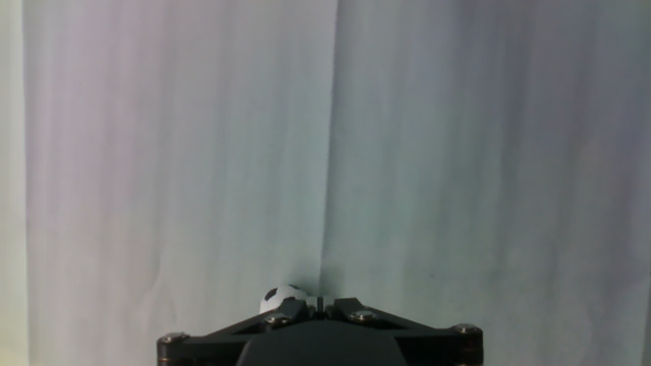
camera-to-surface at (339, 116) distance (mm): 314
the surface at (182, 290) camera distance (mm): 331
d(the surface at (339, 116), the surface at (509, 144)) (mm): 116
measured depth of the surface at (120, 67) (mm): 319
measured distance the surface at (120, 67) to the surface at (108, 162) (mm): 66
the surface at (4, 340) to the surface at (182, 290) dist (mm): 144
